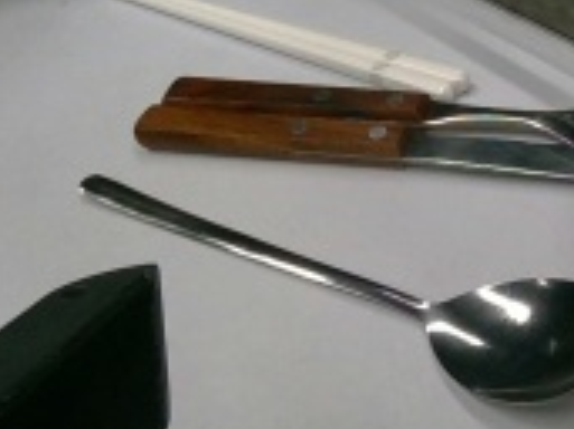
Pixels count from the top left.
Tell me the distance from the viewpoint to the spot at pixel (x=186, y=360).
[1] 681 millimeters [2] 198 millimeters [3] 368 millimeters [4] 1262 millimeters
[2] 198 millimeters
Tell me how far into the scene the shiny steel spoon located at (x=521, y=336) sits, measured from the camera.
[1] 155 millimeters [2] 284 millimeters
[1] 155 millimeters
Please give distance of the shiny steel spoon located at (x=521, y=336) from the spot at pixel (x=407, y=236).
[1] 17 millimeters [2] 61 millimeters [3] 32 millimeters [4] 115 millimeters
[2] 61 millimeters
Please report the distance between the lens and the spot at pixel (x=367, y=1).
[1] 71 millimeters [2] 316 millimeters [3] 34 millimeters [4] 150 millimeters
[2] 316 millimeters
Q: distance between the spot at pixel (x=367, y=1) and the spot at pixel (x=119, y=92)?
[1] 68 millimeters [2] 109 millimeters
[2] 109 millimeters
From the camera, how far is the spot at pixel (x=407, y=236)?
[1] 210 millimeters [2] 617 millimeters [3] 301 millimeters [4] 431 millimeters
[1] 210 millimeters
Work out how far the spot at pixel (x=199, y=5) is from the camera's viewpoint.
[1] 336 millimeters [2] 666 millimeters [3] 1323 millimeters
[1] 336 millimeters
